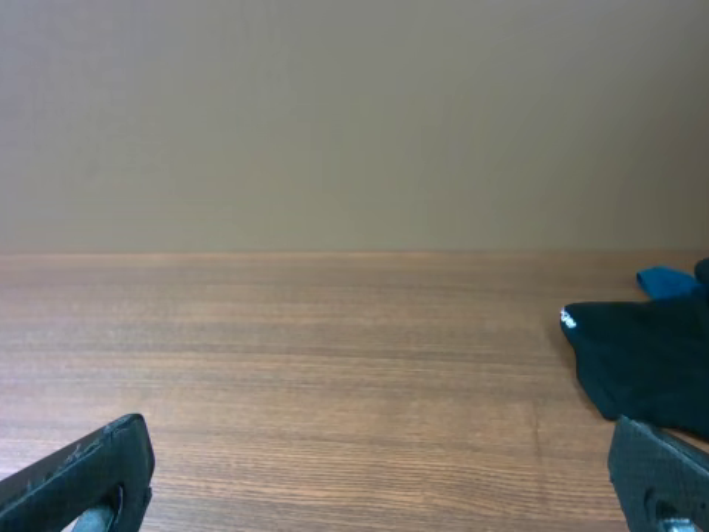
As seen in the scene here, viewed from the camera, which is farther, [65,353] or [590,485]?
[65,353]

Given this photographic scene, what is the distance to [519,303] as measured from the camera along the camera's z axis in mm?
488

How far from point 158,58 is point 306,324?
355 millimetres

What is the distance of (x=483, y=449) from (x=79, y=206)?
2.025 ft

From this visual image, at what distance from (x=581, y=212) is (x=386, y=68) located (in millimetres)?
290

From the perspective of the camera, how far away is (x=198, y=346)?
0.47m

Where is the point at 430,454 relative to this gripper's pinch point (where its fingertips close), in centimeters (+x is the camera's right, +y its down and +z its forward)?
(4.5, 9.4, 22.8)

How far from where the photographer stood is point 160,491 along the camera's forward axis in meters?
0.32

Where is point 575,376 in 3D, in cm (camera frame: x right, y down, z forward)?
(18.1, 9.0, 37.9)

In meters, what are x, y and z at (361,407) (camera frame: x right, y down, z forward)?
(0.006, 0.109, 0.371)

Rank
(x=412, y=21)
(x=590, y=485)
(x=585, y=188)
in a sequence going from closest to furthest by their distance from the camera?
(x=590, y=485) → (x=412, y=21) → (x=585, y=188)

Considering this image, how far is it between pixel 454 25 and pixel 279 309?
0.35 m

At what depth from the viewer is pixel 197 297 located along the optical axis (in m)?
0.56

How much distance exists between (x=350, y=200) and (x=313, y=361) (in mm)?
248

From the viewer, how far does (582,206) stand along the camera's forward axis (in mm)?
566

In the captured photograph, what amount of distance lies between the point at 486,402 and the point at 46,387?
372 millimetres

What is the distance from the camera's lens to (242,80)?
0.56 meters

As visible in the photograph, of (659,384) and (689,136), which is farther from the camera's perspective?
(689,136)

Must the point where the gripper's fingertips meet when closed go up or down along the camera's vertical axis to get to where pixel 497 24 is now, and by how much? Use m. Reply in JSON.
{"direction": "up", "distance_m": 0.289}

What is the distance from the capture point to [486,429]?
0.34m

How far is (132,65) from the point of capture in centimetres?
57.6

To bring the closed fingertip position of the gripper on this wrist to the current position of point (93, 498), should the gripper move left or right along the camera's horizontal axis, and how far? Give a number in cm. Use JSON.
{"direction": "left", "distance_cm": 4.9}

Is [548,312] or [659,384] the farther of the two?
[548,312]

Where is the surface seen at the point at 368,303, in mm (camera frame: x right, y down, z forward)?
(16, 40, 514)

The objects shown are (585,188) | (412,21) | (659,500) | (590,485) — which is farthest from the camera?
(585,188)

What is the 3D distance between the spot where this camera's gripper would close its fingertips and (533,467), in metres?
0.26

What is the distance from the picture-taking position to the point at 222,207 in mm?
644
